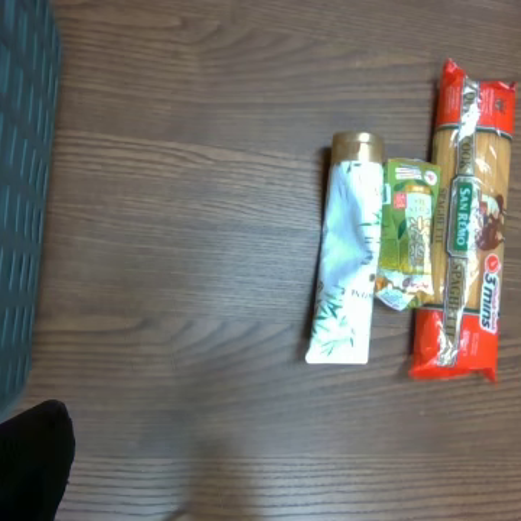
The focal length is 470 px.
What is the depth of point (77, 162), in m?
0.416
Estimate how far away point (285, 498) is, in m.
0.432
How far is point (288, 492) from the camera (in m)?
0.433
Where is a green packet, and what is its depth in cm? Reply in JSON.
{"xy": [404, 288], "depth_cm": 42.8}
